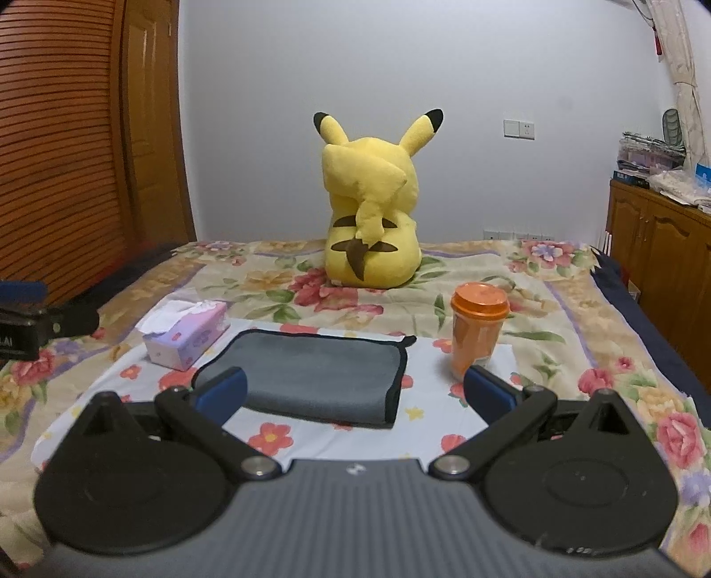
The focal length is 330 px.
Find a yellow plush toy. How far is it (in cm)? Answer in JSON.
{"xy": [369, 175], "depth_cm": 68.6}
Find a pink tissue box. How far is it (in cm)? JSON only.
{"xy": [176, 348], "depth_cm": 47.4}
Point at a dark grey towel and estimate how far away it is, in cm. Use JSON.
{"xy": [322, 378], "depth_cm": 47.0}
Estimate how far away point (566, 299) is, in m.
0.706
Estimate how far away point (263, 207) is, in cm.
188.8
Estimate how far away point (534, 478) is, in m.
0.047
